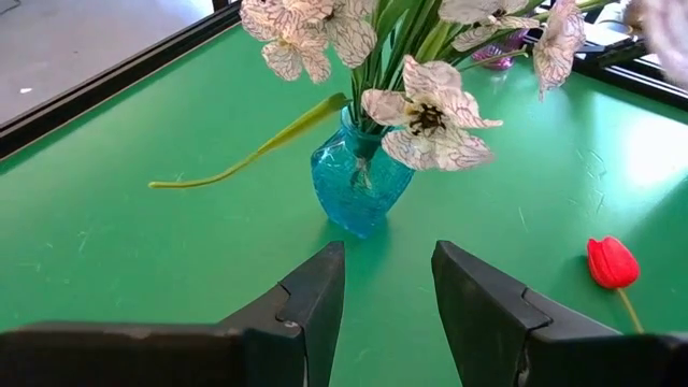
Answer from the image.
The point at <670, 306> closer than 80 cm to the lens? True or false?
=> True.
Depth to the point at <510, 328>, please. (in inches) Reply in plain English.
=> From where the picture was taken, the point at <510, 328> is about 2.5 in away.
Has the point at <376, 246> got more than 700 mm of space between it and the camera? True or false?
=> False.
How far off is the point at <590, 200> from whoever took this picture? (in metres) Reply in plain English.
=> Looking through the camera, the point at <590, 200> is about 0.395 m away.
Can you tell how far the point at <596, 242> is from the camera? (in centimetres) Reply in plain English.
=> Measured from the camera, the point at <596, 242> is 32.7 cm away.
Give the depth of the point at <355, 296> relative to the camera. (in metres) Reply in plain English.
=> Relative to the camera, the point at <355, 296> sits at a depth of 0.305 m.
